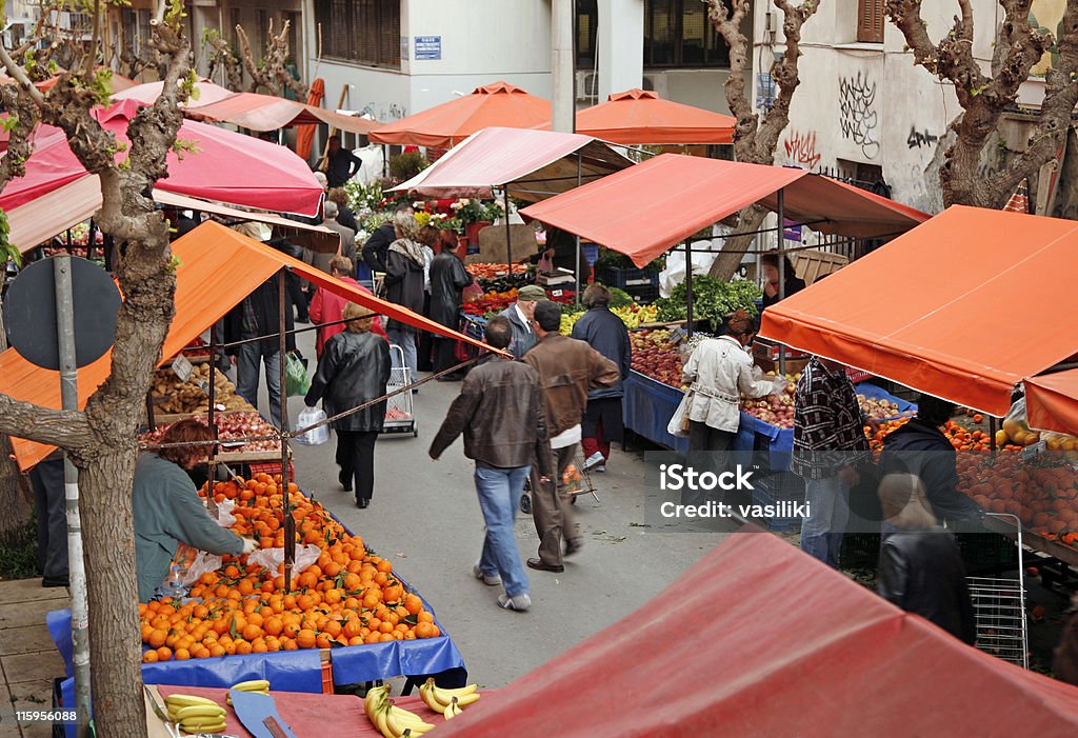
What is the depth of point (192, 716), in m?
5.992
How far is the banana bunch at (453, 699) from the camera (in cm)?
642.2
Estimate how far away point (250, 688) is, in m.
6.492
